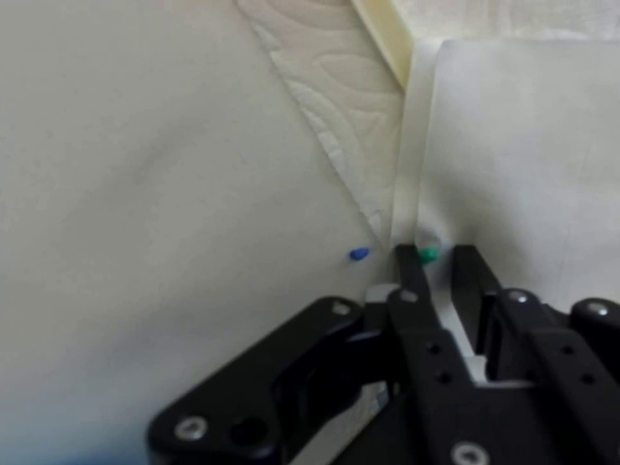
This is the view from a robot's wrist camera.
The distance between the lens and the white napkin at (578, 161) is 14.8 cm.
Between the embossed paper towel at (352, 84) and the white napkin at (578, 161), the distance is 7.8 cm.
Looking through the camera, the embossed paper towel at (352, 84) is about 14.0 cm away.
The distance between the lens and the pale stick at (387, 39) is 13.3 cm.
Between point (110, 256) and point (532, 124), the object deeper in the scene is point (110, 256).
